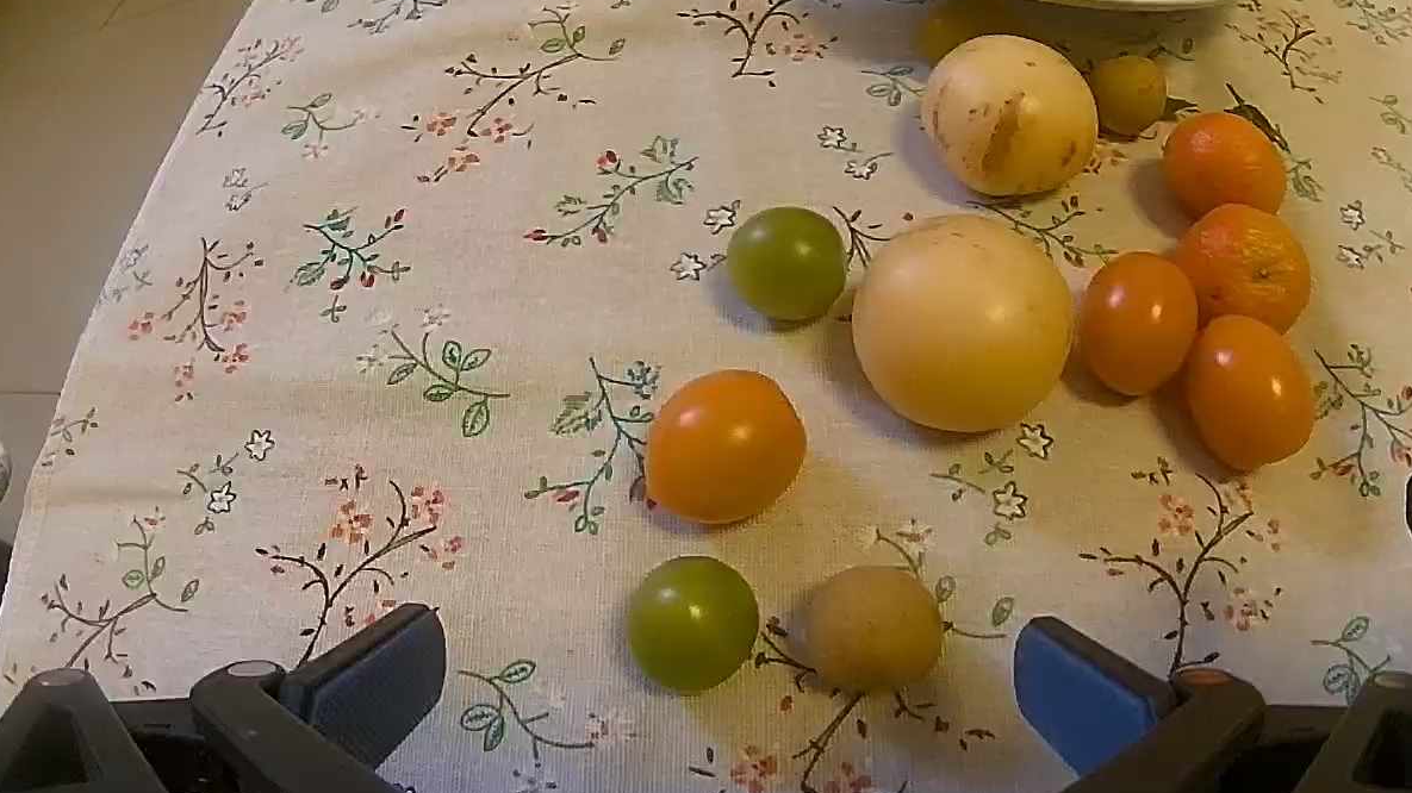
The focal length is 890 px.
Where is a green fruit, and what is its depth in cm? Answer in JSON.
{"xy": [694, 607], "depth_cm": 17.0}
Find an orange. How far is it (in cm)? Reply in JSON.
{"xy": [1243, 257], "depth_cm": 19.7}
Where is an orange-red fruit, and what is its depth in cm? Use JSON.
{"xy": [1137, 323], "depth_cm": 19.5}
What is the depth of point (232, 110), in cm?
28.2
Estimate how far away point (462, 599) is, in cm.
19.5
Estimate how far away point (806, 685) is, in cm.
18.1
